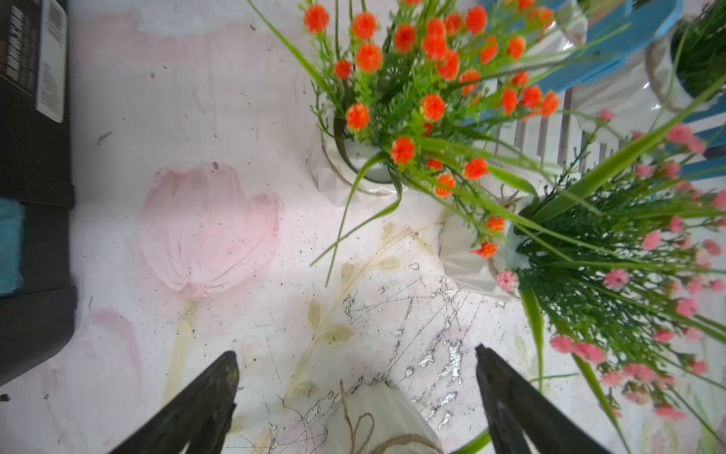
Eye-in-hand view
How much lateral travel brings the tool tip in line with the barcode seen at (56,16)? 21.8cm left.
How far in front of the end effector tip, along its axis, is the barcode seen at (56,16)? 16.4cm.
For alignment with the white sticker, how should the TCP move sideways and vertically in the tool frame? 21.5cm left, 10.5cm up.
How much should the hand move up or down, in its own frame, to line up with the barcode seen at (56,16)? 12.9cm up.
What's the approach distance from the fingertips to the white sticker? 14.9cm.
